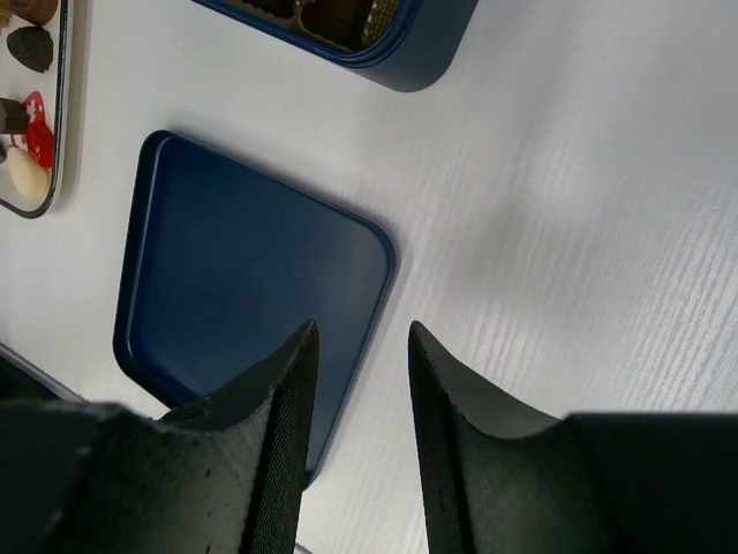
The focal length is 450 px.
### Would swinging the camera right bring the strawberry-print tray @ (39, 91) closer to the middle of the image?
no

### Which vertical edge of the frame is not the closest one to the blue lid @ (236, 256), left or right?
right

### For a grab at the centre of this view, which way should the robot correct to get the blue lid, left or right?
left

